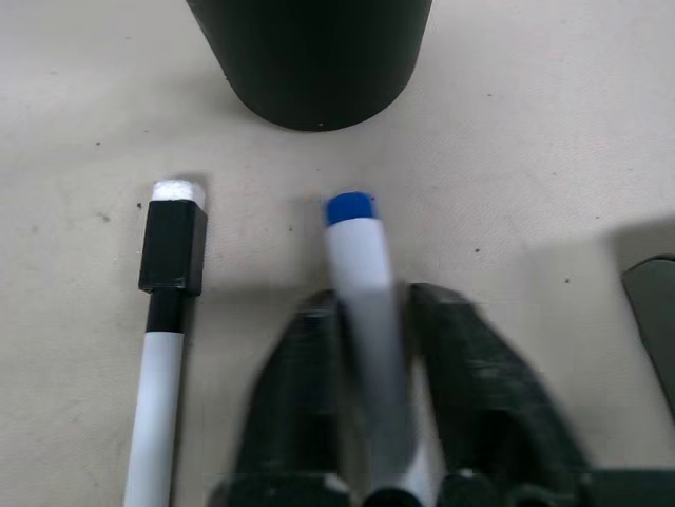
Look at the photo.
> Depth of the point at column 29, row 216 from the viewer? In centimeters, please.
around 12.4 cm
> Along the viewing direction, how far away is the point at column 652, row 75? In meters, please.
around 0.132 m
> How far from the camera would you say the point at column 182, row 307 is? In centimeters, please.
around 11.1 cm
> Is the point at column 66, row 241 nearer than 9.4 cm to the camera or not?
no
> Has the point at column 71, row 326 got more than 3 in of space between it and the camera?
yes
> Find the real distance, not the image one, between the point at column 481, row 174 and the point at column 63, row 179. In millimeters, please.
around 127 mm
